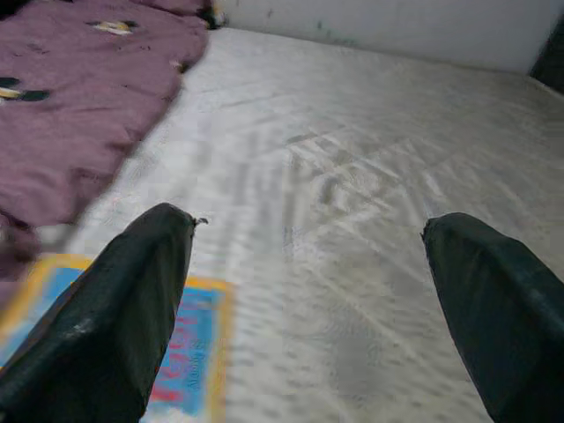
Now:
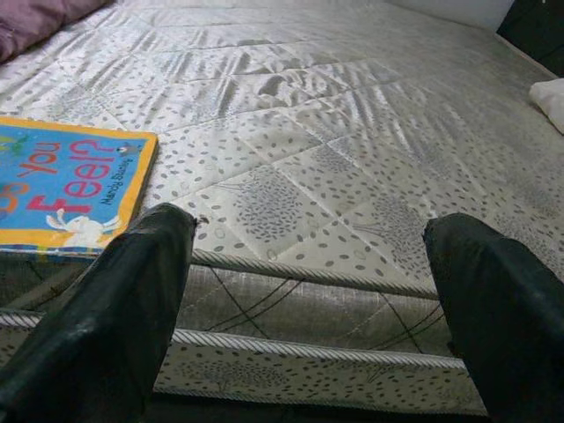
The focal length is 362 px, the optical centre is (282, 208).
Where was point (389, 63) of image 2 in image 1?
[433, 138]
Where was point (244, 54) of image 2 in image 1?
[294, 155]
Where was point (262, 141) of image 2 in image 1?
[333, 270]
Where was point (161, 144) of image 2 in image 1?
[236, 289]
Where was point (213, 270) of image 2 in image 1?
out of view
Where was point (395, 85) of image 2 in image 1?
[444, 167]
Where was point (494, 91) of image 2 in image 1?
[545, 153]
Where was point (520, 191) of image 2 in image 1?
out of view
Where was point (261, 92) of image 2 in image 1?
[319, 202]
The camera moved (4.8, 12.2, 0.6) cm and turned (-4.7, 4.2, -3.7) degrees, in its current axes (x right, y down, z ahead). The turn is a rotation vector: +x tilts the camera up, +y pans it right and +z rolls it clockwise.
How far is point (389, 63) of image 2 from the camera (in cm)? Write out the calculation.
Match in image 1: (433, 138)
Lens distortion: small
Corrected for the turn = (433, 138) rotated by (4.7, -4.2, 3.7) degrees = (410, 118)
Disparity in y = 118 - 63 = 55 px
Pixels from centre = 118 - 208 = -90 px
Depth = (focal length * move down - pixels from centre * move ahead) / disparity = (362 * 12.2 - (-90) * 0.6) / 55 = (4416.4 - (-54)) / 55 = 4470.4 / 55 = 81.3 cm
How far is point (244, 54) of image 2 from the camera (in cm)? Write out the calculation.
Match in image 1: (294, 155)
Lens distortion: small
Corrected for the turn = (294, 155) rotated by (4.7, -4.2, 3.7) degrees = (272, 124)
Disparity in y = 124 - 54 = 70 px
Pixels from centre = 124 - 208 = -84 px
Depth = (focal length * move down - pixels from centre * move ahead) / disparity = (362 * 12.2 - (-84) * 0.6) / 70 = (4416.4 - (-50.4)) / 70 = 4466.8 / 70 = 63.8 cm
